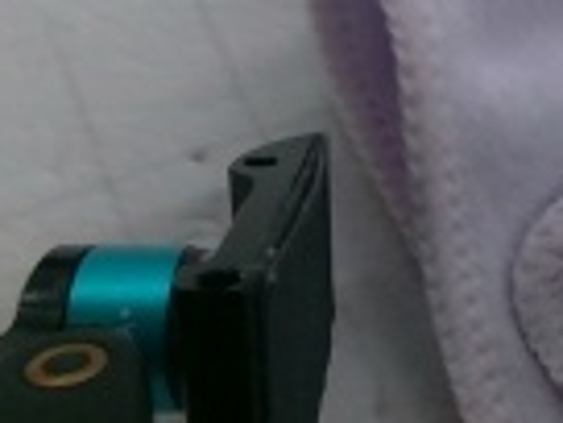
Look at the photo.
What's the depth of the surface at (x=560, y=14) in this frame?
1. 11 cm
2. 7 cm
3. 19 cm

1. 11 cm

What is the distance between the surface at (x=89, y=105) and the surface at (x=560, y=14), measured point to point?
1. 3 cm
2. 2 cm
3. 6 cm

3. 6 cm

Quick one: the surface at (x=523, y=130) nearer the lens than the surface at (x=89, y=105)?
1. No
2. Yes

2. Yes

